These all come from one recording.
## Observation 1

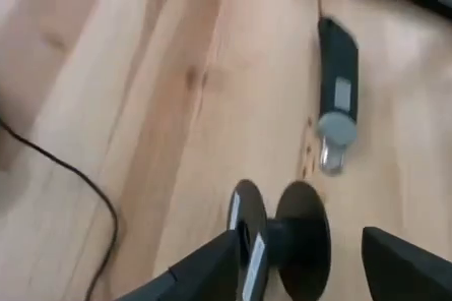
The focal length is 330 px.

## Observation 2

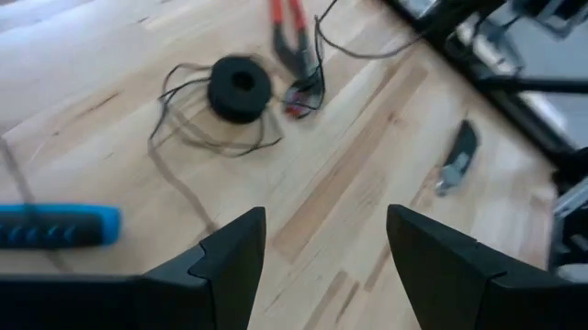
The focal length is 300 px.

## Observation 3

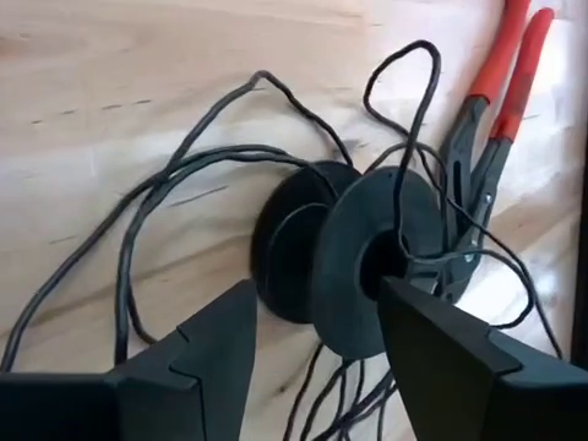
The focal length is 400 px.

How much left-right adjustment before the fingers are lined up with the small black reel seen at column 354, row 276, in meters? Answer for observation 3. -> right 0.015 metres
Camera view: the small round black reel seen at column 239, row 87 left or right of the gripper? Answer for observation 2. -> left
